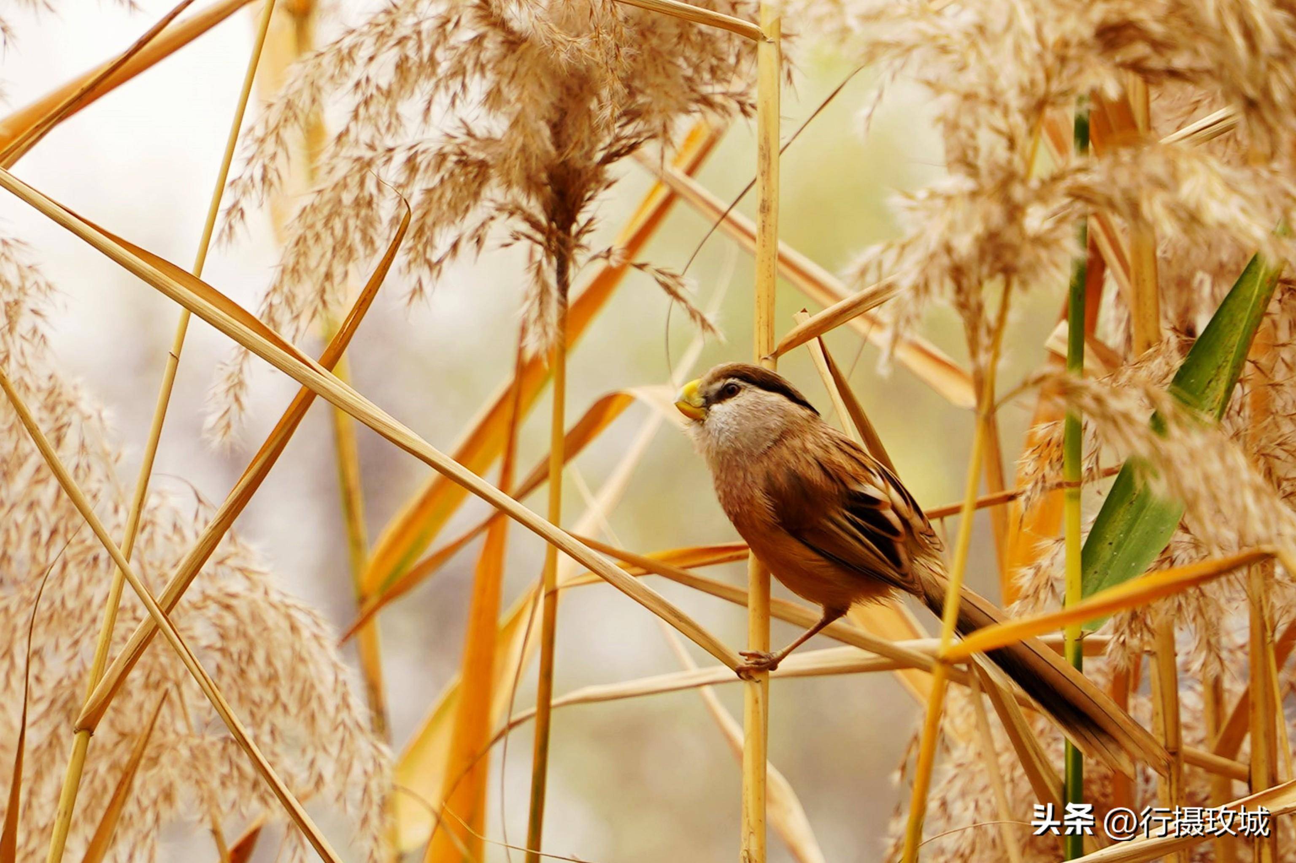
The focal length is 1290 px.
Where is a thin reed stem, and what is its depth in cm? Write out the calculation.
Location: (547, 587)
Edges: (537, 862), (568, 260)
Apparent size = sqrt((568 - 537)^2 + (862 - 260)^2) = 603 px
Physical size ≈ 19.0 cm
Distance from the camera = focal length * physical size / apparent size = 1290 * 19.0 / 603 = 40.6 cm
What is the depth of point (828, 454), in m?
0.440
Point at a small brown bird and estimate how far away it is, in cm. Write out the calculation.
Location: (862, 541)
Edges: (679, 393), (1162, 771)
Apparent size = sqrt((1162 - 679)^2 + (771 - 393)^2) = 613 px
Physical size ≈ 20.5 cm
Distance from the camera = focal length * physical size / apparent size = 1290 * 20.5 / 613 = 43.1 cm
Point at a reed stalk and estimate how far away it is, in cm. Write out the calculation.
Location: (1077, 474)
Edges: (1072, 858), (1082, 105)
Apparent size = sqrt((1082 - 1072)^2 + (858 - 105)^2) = 753 px
Physical size ≈ 20.9 cm
Distance from the camera = focal length * physical size / apparent size = 1290 * 20.9 / 753 = 35.8 cm
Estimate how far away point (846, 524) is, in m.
0.432
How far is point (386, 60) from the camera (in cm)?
42.3
